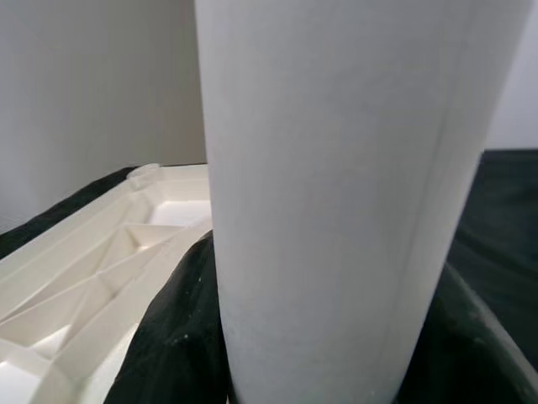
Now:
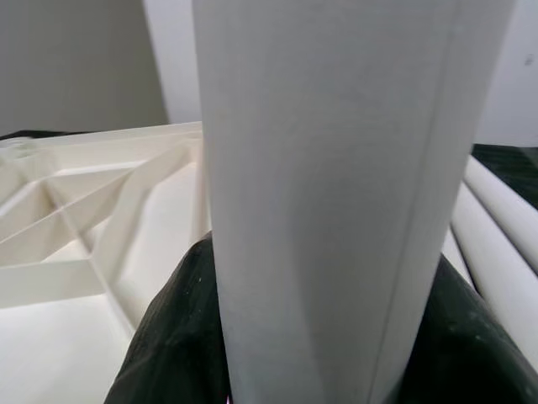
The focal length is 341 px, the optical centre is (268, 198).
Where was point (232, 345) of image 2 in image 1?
moved
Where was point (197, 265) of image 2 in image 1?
on the gripper
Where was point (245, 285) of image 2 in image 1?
moved
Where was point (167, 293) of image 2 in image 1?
on the gripper
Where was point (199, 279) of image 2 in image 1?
on the gripper
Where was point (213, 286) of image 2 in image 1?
on the gripper
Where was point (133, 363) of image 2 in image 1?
on the gripper
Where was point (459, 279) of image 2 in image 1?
on the gripper
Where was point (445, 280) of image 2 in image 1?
on the gripper
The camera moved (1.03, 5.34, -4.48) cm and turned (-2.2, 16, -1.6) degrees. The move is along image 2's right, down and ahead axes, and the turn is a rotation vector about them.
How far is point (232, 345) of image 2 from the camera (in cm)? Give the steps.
Same point in image 1: it moved, so can't triangulate
Depth: about 5.9 cm
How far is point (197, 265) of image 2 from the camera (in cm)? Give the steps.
Same point in image 1: it moves with the camera, so can't triangulate
Depth: about 6.8 cm
